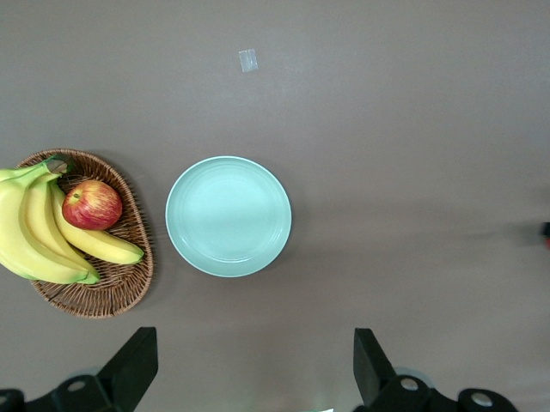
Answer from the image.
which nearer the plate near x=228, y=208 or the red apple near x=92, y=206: red apple
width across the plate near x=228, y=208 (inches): 8
